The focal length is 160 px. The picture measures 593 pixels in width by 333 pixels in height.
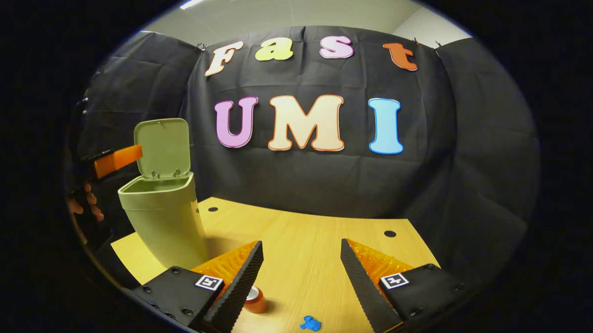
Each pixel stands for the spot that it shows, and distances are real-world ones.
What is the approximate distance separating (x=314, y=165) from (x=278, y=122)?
0.944 ft

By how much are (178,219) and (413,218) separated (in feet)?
3.082

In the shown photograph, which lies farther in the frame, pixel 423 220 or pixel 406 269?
pixel 423 220

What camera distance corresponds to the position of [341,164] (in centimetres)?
69.7

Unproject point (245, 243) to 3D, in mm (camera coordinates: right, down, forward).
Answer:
(-173, 286, 473)

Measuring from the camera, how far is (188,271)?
0.062 metres

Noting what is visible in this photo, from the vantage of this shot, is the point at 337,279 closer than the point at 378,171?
Yes

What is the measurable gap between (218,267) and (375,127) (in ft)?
2.443

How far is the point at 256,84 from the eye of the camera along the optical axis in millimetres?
780

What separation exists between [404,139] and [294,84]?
596 millimetres

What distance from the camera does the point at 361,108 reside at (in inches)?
25.97

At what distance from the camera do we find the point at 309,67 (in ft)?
2.337

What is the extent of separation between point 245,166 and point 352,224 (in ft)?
1.972

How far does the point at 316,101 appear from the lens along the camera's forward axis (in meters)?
0.708

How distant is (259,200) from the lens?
82.0 cm

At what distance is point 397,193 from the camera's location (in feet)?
2.109

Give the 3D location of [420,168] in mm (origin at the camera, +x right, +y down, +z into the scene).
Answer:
(568, -8, 602)

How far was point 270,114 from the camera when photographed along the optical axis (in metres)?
0.765

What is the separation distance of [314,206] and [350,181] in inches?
8.42

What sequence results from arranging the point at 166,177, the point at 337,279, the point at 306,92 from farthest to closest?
the point at 306,92 → the point at 166,177 → the point at 337,279

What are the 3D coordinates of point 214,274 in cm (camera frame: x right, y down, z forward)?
(-5.4, 7.6, 7.3)

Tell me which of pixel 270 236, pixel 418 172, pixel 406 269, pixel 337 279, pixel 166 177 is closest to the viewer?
pixel 406 269
